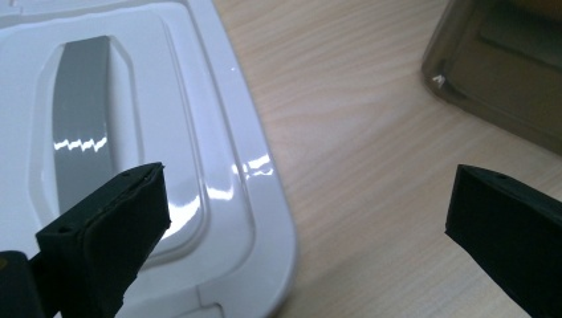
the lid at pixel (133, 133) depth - 0.159 m
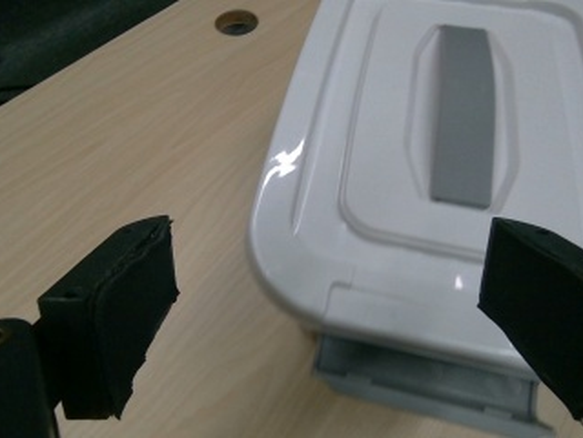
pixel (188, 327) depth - 0.273 m
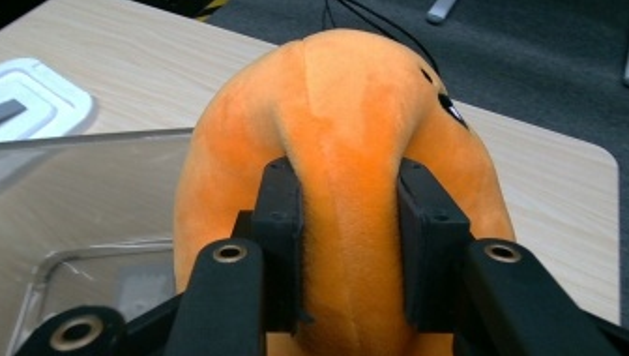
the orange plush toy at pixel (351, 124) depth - 0.086 m
